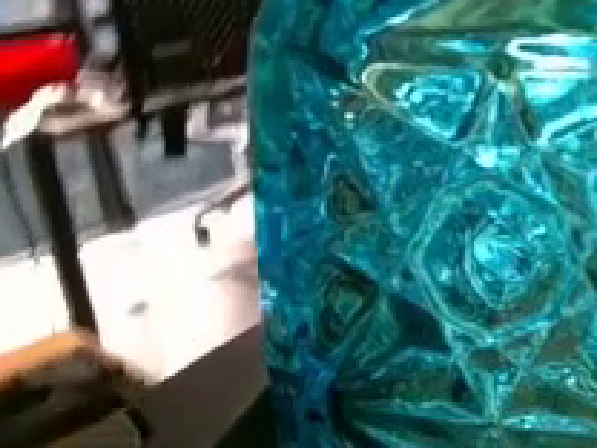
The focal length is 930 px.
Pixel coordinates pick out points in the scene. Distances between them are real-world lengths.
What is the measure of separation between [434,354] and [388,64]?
0.073 feet

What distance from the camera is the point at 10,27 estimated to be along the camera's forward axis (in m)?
3.801

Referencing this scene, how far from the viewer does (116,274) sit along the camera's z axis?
3.642m

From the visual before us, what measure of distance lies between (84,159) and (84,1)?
0.637 meters

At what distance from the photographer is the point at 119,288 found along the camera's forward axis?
3521 millimetres

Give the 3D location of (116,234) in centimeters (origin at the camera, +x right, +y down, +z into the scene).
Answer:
(-68.5, 3.3, 398.7)

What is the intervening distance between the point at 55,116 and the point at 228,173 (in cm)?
174.4

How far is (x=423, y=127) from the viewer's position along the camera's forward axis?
0.068 m

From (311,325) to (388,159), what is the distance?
0.052ft

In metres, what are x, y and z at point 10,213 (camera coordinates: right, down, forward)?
(-0.992, -0.045, 3.695)

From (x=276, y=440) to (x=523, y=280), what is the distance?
30 mm

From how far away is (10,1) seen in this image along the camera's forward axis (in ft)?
12.407

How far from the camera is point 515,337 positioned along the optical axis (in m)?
0.069

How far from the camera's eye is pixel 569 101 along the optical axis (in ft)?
0.211

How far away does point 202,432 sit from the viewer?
76mm

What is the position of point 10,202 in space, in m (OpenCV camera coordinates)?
(-0.989, -0.086, 3.678)

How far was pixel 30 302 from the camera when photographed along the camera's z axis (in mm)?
3360
